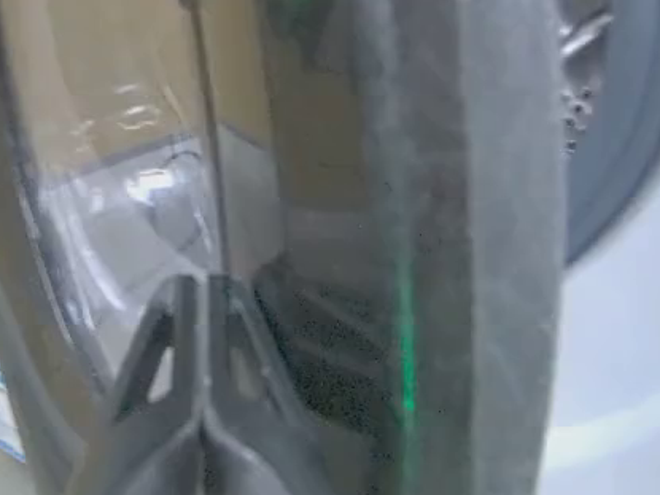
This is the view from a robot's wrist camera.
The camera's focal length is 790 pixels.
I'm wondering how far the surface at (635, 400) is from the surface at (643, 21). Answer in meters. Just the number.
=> 0.16
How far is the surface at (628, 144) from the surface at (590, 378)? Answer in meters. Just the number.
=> 0.11
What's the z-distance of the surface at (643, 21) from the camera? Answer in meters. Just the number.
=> 0.31
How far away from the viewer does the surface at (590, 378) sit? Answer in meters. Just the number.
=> 0.38
